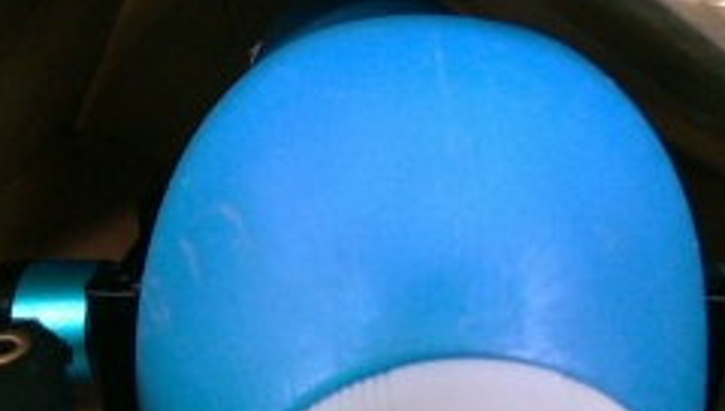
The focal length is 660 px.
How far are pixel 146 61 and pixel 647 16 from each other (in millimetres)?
173

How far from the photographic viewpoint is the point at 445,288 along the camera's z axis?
6.0 centimetres

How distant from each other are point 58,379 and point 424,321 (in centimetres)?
3.9

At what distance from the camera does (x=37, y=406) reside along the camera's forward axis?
0.205 feet

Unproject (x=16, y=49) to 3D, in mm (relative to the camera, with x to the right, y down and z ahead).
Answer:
(-64, -29, 118)

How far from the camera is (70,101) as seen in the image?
185mm

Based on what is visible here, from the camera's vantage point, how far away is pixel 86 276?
0.288 ft

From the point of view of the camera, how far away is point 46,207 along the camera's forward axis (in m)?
0.15

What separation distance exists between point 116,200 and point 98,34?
0.156 feet

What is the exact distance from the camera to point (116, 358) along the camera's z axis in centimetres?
8.6

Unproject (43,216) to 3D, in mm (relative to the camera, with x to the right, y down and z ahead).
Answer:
(-75, 3, 150)

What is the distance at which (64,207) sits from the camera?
159 millimetres

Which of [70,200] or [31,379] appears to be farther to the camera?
[70,200]

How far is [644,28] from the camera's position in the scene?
2.53 inches

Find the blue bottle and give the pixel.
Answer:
[427,261]

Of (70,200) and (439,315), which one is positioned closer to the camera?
(439,315)
